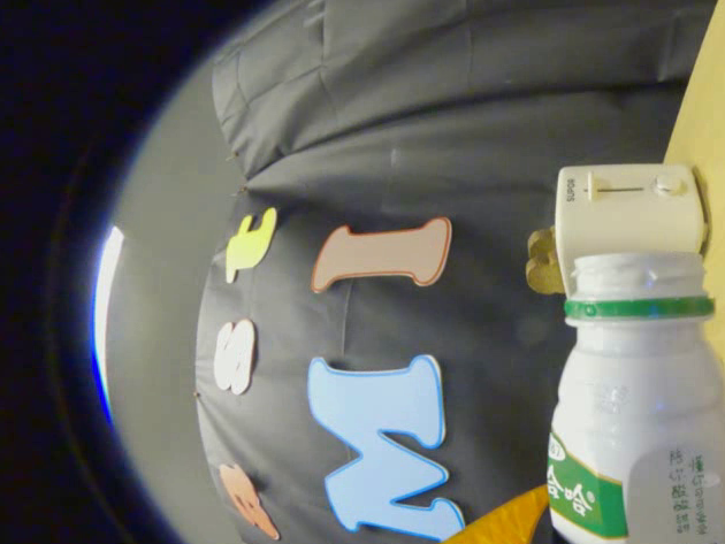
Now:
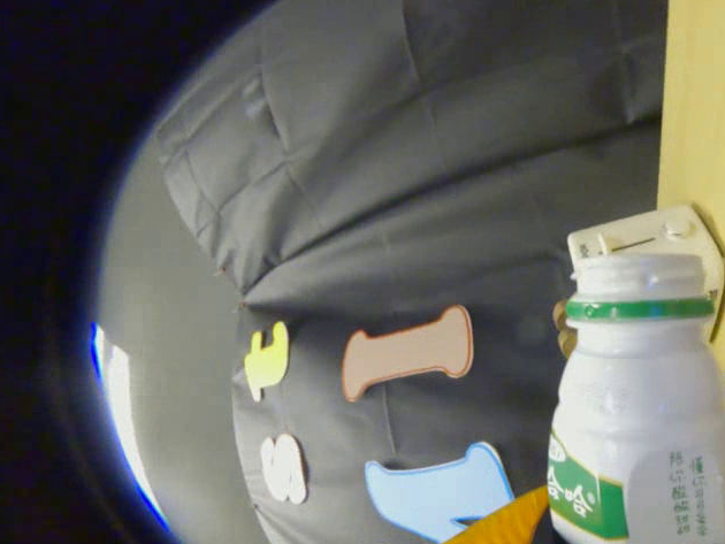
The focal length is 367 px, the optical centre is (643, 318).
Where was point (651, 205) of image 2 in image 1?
[656, 161]
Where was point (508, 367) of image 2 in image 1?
[474, 284]
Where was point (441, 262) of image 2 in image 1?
[439, 176]
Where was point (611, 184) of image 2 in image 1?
[624, 133]
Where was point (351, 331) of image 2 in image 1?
[336, 225]
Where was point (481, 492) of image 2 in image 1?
[416, 408]
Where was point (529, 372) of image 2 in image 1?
[494, 293]
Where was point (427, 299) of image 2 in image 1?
[417, 207]
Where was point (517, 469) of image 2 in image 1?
[457, 390]
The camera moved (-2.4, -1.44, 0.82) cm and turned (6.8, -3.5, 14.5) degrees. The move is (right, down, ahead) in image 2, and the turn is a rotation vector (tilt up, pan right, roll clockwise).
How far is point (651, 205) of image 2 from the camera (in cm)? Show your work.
Match in image 1: (656, 161)
Lens distortion: too large to triangulate
Estimated depth ~ 65.4 cm
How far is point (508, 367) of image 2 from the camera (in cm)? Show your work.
Match in image 1: (474, 284)
Lens distortion: too large to triangulate
Estimated depth ~ 54.7 cm
